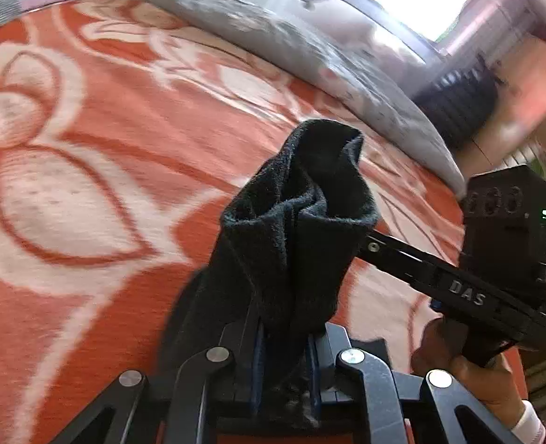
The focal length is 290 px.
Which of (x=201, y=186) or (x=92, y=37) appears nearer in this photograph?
(x=201, y=186)

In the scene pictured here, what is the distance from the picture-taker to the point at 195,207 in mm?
397

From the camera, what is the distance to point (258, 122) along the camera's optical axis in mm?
633

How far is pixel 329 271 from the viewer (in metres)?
0.08

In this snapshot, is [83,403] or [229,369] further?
[83,403]

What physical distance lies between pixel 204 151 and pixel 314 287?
436 millimetres

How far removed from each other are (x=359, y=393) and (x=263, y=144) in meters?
0.56

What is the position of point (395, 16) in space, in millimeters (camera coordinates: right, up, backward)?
(753, 1294, -1349)

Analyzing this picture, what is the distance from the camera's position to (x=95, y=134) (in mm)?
371

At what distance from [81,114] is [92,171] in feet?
0.44

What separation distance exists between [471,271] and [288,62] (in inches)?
38.28

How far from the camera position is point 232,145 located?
0.53m

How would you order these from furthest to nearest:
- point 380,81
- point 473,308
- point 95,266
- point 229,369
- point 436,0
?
point 436,0 → point 380,81 → point 95,266 → point 473,308 → point 229,369

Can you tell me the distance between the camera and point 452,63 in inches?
78.34

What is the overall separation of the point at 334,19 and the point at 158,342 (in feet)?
6.04

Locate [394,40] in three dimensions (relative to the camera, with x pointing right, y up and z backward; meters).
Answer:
(0.777, 1.187, -1.480)

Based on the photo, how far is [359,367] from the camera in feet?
0.24

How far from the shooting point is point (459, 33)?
1829mm

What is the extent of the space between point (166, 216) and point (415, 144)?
1.12m

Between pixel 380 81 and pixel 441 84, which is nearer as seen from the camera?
pixel 380 81

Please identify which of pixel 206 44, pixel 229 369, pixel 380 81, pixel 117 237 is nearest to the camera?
pixel 229 369

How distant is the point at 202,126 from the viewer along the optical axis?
517 mm

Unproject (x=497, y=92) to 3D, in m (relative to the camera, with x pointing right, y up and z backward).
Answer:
(2.143, 1.264, -1.940)
